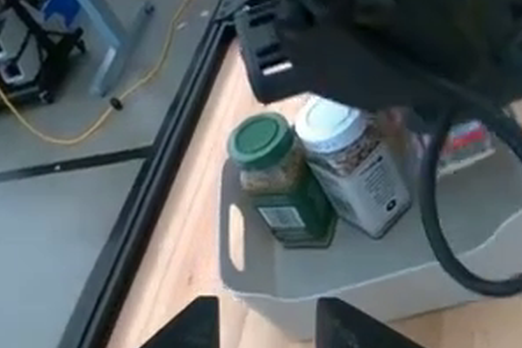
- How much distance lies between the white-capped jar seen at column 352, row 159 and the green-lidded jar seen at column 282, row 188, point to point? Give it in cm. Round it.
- The distance separating the white-capped jar seen at column 352, row 159 and the green-lidded jar seen at column 282, row 188 is roughly 5 cm.
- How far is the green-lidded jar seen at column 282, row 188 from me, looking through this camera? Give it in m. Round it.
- The range from the camera to the green-lidded jar seen at column 282, row 188 is 0.39 m.
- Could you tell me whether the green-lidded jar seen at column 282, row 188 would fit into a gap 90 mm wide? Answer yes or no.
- yes
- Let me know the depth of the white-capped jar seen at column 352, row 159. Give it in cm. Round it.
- The depth of the white-capped jar seen at column 352, row 159 is 37 cm.
